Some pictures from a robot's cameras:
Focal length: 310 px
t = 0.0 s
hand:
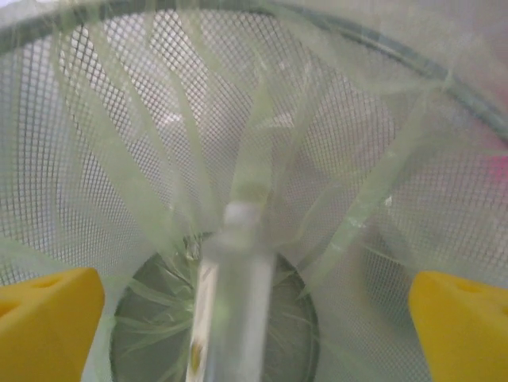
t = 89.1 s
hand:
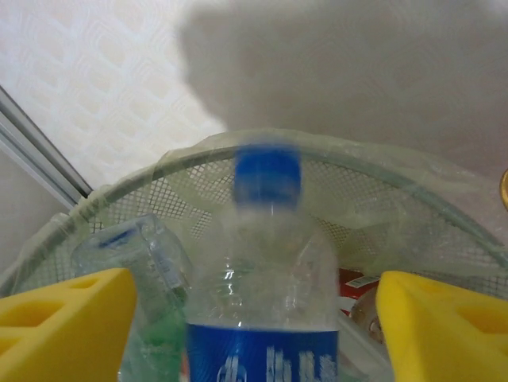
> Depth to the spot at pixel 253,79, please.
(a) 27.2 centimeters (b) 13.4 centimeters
a
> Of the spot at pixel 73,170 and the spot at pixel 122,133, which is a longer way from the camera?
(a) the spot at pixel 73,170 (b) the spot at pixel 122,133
a
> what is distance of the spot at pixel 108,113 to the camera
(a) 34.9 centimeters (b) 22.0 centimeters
a
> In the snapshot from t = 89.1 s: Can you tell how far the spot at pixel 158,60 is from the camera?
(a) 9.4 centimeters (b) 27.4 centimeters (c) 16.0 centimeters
b
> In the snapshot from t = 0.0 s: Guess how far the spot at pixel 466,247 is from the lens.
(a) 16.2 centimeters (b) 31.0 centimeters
a
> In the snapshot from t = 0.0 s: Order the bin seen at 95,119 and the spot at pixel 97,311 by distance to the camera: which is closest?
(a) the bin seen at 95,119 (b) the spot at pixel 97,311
b
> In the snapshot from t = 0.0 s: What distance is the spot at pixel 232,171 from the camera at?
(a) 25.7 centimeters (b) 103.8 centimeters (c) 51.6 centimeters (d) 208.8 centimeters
a
